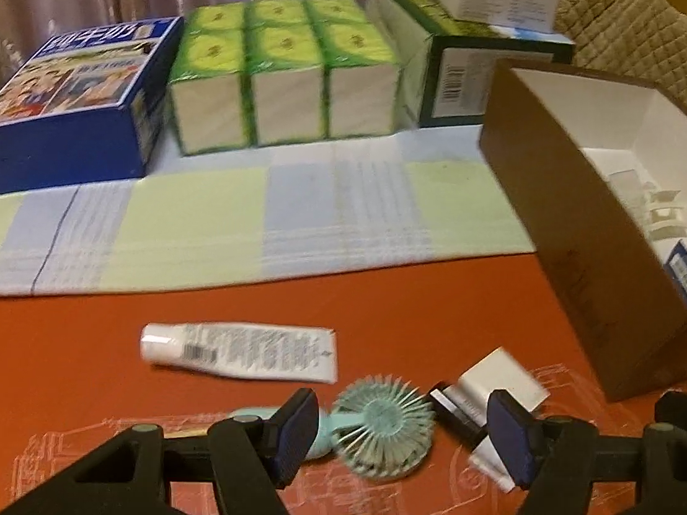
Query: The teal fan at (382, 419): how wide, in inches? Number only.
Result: 2.4
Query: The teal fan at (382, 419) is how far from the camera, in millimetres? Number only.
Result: 264
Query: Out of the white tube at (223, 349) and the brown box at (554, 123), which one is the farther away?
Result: brown box
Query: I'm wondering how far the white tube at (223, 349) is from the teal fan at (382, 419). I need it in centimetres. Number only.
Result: 12.4
